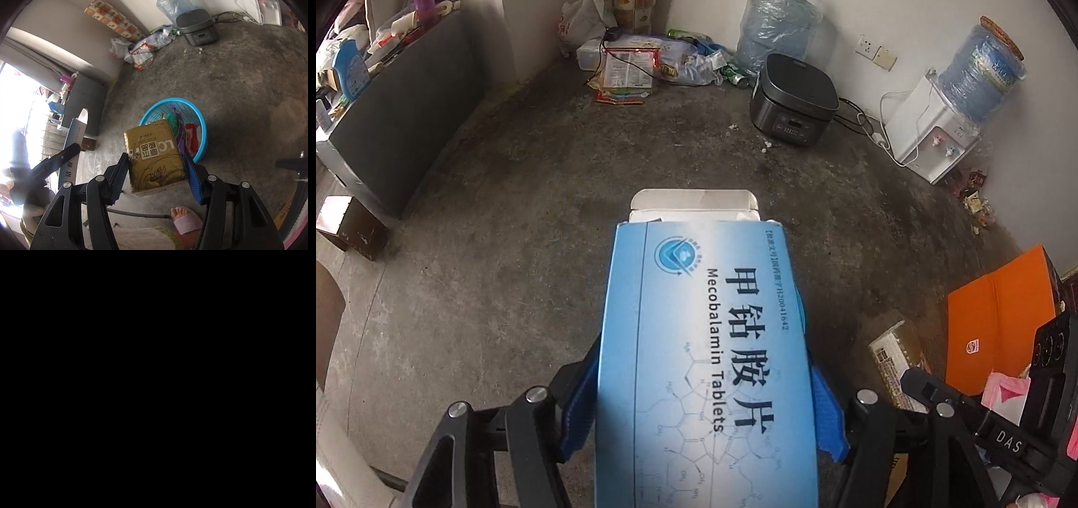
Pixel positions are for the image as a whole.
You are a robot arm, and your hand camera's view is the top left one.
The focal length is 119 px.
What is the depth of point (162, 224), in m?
0.467
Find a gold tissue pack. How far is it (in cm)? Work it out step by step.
Position in the image: (154, 153)
Edge pixels: (129, 165), (178, 149)
Span in pixels = sqrt((178 - 129)^2 + (165 - 149)^2) = 52 px
Actual span: about 4.8 cm
Depth = focal length * actual span / span in pixels = 119 * 4.8 / 52 = 11.0 cm
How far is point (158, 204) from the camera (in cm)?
50.4
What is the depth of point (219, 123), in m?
0.444
